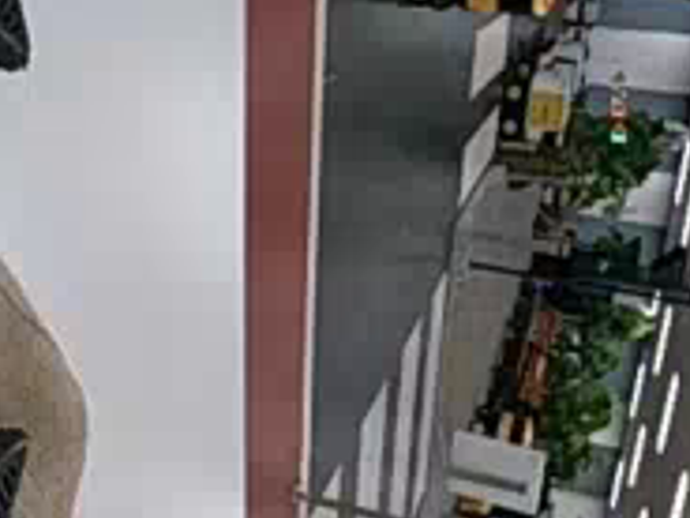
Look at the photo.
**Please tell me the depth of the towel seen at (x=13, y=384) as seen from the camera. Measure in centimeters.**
34.2 cm

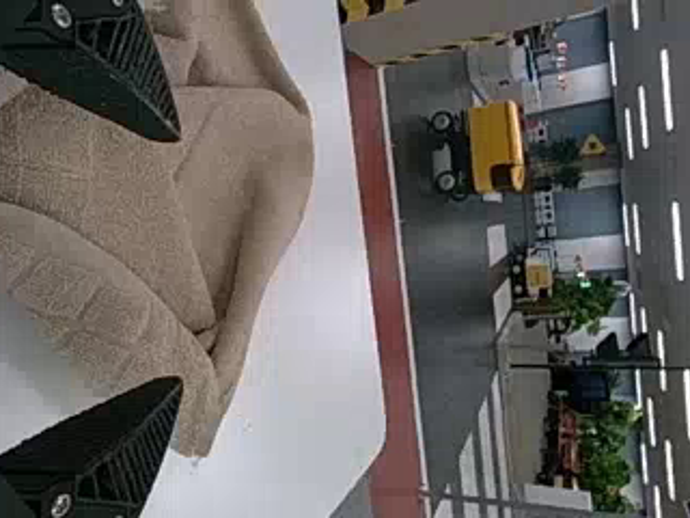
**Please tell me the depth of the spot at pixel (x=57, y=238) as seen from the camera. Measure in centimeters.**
21.2 cm

